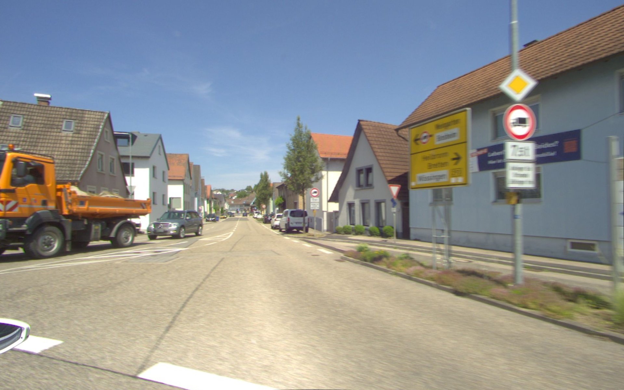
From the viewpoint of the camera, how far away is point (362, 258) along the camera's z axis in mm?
9262

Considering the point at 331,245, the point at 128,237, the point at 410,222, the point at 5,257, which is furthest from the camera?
the point at 410,222

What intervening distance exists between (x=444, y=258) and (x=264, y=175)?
4700 centimetres

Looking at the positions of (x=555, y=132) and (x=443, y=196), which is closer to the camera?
(x=555, y=132)

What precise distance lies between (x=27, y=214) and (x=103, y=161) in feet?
51.7

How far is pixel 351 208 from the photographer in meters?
24.4

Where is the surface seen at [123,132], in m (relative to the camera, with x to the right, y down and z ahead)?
(-18.96, -6.56, 31.97)

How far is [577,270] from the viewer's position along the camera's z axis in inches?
380

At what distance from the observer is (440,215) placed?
16.2 m

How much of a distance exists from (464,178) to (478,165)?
905 centimetres

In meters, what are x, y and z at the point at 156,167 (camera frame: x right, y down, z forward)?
(-16.94, -3.49, 34.57)

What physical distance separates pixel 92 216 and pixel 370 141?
16053 millimetres

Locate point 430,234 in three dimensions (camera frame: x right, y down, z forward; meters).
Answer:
(6.23, 1.71, 16.90)

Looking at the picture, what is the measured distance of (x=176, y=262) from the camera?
29.1 ft

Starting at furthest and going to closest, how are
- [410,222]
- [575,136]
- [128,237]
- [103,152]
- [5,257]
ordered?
[103,152] → [410,222] → [128,237] → [575,136] → [5,257]

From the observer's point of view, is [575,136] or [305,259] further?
[575,136]

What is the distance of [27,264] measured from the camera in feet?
27.0

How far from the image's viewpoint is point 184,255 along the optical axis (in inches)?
404

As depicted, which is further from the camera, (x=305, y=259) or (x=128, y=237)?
(x=128, y=237)

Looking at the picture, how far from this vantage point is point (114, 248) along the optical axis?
1217 cm

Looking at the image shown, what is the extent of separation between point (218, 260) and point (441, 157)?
21.6 feet

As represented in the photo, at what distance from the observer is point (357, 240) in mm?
18792

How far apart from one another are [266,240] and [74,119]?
1638cm
